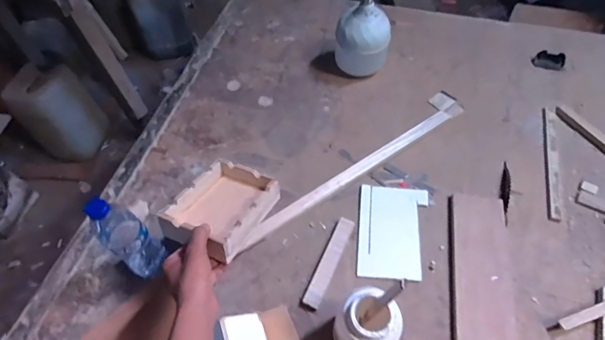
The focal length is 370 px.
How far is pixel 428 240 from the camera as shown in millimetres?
771

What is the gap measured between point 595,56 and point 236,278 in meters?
1.12

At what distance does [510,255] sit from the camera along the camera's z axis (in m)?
0.73

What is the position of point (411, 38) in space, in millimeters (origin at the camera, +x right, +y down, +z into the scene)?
(311, -374, 1060)

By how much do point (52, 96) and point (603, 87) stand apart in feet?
6.83

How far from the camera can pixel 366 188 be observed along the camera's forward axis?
32.63 inches

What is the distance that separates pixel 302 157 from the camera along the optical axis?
88.4 centimetres

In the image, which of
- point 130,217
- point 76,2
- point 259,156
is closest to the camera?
point 130,217

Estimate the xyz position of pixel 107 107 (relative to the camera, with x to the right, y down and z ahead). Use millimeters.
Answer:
(-1171, -378, 2241)

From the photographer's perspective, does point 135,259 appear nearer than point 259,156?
Yes

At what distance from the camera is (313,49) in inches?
43.78

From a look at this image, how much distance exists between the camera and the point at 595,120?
1.02 meters

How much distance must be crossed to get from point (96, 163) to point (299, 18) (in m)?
1.39

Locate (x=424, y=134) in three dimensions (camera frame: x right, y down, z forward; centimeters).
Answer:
(29.2, -8.5, 89.0)

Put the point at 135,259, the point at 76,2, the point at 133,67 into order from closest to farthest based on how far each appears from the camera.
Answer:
1. the point at 135,259
2. the point at 76,2
3. the point at 133,67

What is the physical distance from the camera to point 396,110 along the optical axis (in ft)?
3.25

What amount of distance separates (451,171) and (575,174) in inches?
10.89

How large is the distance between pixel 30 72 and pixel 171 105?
1.12 m

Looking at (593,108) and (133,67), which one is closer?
(593,108)

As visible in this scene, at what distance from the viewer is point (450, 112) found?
93.0cm

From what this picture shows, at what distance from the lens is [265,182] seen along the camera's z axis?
25.71 inches

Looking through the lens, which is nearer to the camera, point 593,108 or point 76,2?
point 593,108

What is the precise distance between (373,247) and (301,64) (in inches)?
23.46
